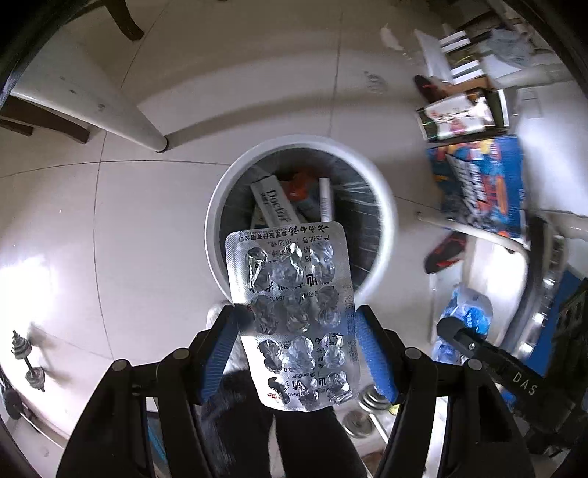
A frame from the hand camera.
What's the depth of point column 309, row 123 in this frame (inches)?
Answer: Estimated at 18.6 in.
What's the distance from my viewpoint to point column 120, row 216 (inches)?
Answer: That's 16.3 in.
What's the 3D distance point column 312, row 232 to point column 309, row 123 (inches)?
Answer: ~18.4 in
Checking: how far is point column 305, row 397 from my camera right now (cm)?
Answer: Roughly 9.9 cm.
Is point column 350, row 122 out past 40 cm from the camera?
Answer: yes
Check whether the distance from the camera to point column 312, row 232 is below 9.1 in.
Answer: yes
